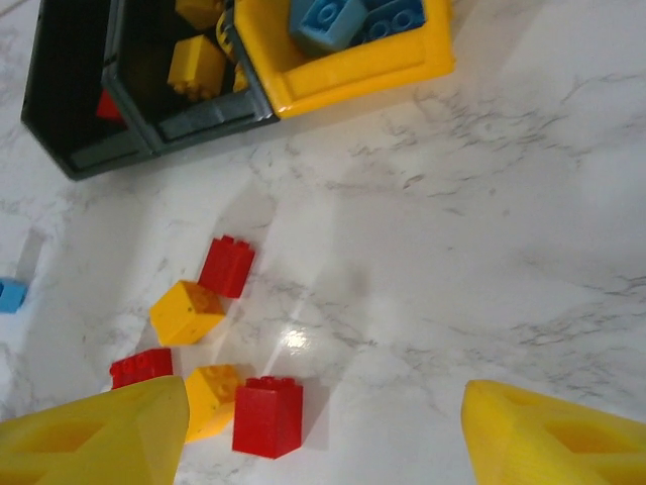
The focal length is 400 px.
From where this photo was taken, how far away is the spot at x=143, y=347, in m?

0.337m

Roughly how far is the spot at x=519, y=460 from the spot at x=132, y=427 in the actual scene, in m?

0.068m

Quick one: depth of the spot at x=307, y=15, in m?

0.265m

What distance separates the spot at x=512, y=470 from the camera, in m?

0.070m

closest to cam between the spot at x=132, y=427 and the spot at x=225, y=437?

the spot at x=132, y=427

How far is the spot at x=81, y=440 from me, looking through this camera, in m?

0.072m

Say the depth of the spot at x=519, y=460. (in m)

0.068m

